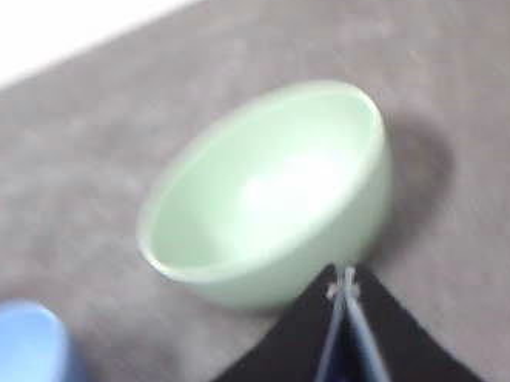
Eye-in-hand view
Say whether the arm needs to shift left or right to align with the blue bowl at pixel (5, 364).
left
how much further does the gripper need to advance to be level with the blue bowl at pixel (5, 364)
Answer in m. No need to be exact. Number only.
0.19
